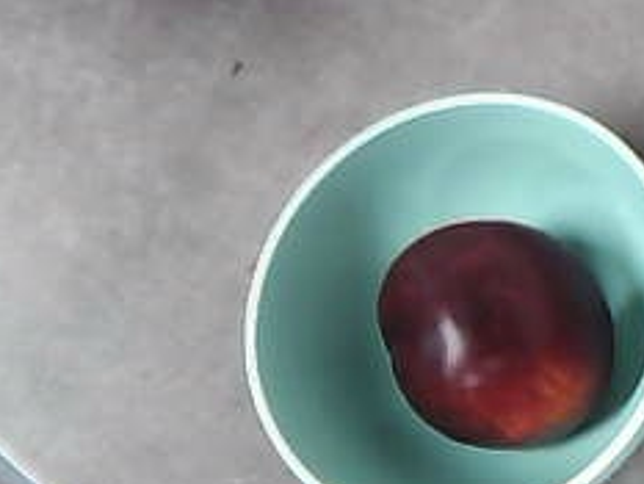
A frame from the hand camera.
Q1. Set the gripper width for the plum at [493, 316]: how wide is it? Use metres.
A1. My estimate is 0.058 m.

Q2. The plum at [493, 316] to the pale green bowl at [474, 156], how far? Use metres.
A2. Looks like 0.067 m.

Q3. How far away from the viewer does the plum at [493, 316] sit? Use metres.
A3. Looks like 0.309 m.

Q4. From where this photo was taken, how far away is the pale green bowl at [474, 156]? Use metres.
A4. Roughly 0.358 m.

